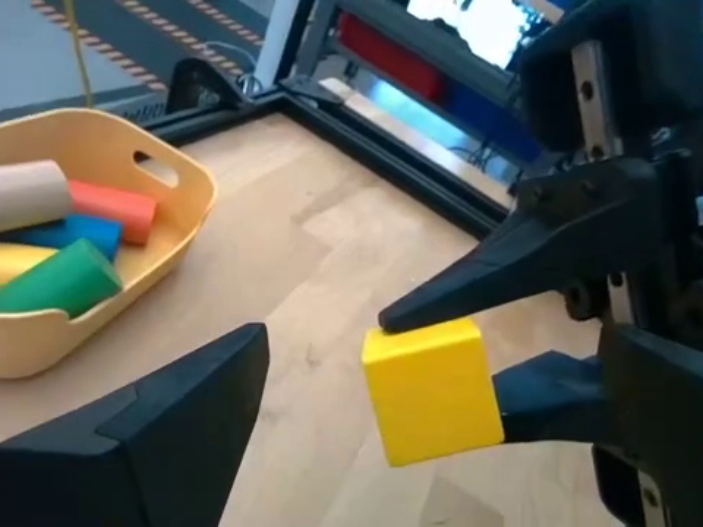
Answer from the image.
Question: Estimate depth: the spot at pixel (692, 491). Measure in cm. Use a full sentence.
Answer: The z-distance from the camera to the spot at pixel (692, 491) is 7.2 cm.

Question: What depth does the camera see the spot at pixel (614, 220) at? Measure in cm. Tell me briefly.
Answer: The depth of the spot at pixel (614, 220) is 12.4 cm.

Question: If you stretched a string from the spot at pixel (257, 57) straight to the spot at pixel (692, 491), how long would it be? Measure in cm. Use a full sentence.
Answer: The distance from the spot at pixel (257, 57) to the spot at pixel (692, 491) is 306.2 cm.

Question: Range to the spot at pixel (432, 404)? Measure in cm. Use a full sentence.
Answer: The estimated depth of the spot at pixel (432, 404) from the camera is 11.8 cm.

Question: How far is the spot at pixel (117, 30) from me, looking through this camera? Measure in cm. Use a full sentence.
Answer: From the look of it, the spot at pixel (117, 30) is 233.3 cm from the camera.

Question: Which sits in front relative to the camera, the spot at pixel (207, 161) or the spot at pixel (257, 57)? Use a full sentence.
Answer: Depth-wise, of the spot at pixel (207, 161) and the spot at pixel (257, 57), the nearer is the spot at pixel (207, 161).

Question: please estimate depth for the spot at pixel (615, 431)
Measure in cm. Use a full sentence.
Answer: The camera depth at the spot at pixel (615, 431) is 13.5 cm.

